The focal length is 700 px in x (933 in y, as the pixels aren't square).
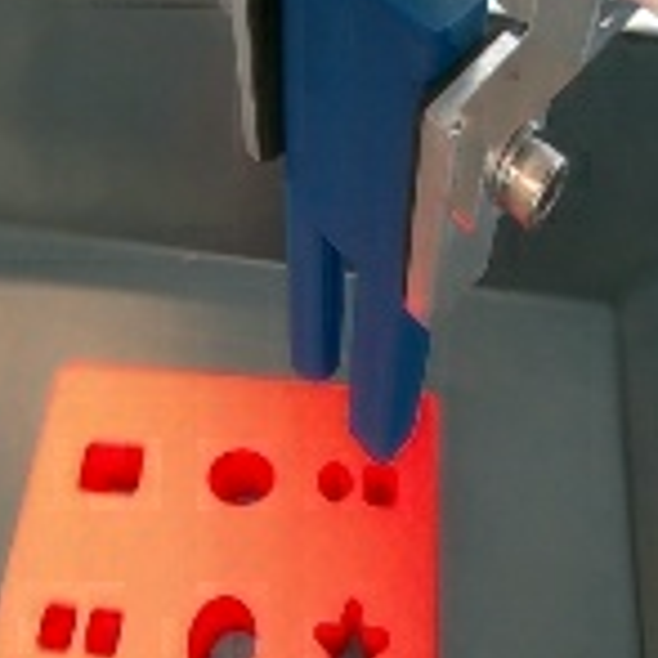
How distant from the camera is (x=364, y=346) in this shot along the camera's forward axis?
16.5cm

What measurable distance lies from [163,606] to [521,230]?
11.35 inches

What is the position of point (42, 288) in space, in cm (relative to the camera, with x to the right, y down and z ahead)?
(-21.1, -2.2, 51.3)

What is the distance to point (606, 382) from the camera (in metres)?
0.47

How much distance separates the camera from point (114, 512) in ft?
1.27

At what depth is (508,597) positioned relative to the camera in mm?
411

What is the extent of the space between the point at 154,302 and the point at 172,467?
0.14 metres

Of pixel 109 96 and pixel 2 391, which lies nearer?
pixel 109 96

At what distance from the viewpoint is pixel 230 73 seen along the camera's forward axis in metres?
0.42

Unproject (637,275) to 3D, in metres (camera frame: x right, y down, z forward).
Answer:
(0.212, -0.028, 0.478)

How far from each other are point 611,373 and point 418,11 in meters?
0.41

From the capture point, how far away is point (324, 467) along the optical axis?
1.298 feet

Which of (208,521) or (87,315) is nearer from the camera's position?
(208,521)

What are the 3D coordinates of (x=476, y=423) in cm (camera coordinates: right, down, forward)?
(9.7, 4.6, 46.0)

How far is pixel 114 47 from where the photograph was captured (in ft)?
1.39

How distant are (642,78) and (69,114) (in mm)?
355

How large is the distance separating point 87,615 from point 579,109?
0.35 meters

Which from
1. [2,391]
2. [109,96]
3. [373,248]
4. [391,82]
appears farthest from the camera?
[2,391]

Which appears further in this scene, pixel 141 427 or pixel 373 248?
pixel 141 427

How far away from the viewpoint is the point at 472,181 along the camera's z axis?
11.4cm

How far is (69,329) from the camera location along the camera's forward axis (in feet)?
1.63

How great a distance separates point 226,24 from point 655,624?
0.35 m

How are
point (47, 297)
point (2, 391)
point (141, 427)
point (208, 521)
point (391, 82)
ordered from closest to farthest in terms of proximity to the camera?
point (391, 82)
point (208, 521)
point (141, 427)
point (2, 391)
point (47, 297)
